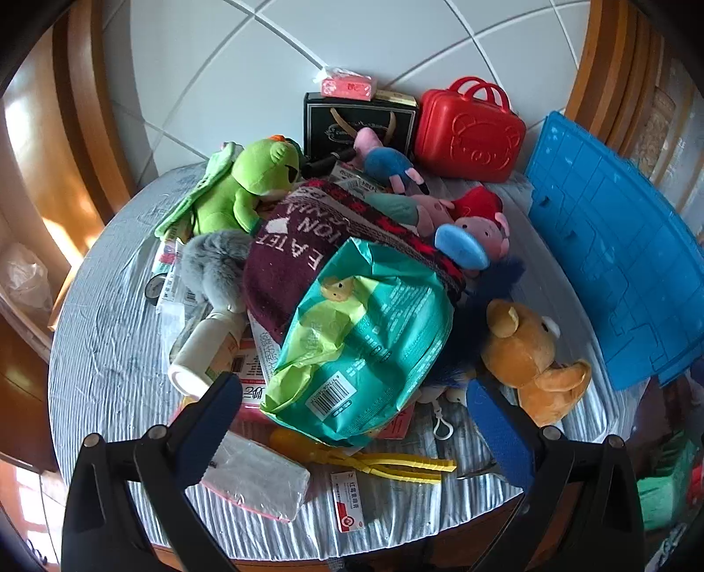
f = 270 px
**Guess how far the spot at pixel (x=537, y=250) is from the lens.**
About 0.512 m.

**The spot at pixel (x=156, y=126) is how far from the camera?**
About 0.519 m.

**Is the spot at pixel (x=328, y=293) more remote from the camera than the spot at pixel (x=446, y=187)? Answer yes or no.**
No.

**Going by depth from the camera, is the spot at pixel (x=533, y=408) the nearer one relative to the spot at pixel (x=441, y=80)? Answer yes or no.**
Yes.

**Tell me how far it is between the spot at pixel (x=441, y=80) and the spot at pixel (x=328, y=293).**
About 0.813 m.

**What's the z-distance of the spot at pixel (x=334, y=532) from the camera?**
About 0.212 m.

